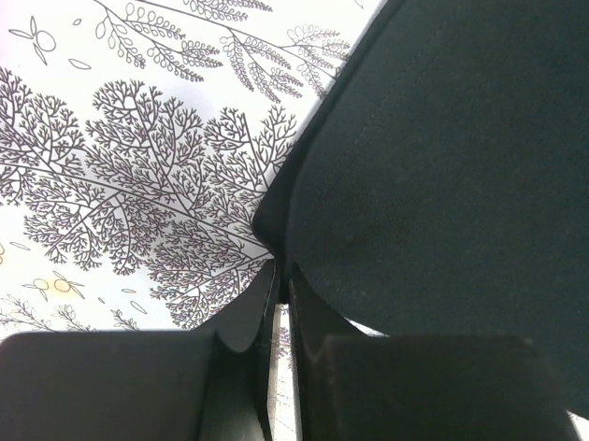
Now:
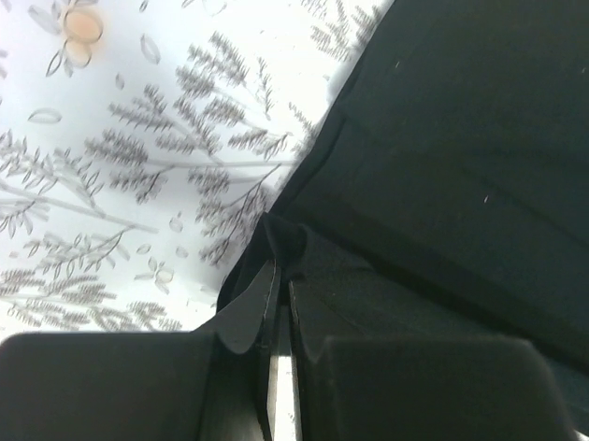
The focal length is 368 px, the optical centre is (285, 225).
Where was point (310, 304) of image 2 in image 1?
on the gripper
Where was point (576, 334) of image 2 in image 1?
out of view
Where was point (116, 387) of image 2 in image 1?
on the gripper
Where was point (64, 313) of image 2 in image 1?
[184, 41]
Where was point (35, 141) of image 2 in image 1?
out of view
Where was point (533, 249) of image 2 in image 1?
out of view
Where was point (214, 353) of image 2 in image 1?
on the gripper
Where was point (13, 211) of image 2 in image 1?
out of view
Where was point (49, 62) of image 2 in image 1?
out of view
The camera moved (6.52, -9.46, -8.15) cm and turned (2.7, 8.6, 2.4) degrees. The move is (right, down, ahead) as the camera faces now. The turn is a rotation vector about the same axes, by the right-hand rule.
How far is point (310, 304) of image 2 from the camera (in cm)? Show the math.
Same point in image 1: it moves with the camera, so can't triangulate
Estimated depth ≈ 9.7 cm
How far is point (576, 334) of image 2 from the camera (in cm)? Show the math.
Same point in image 1: out of view, so can't triangulate
Estimated depth ≈ 24.6 cm
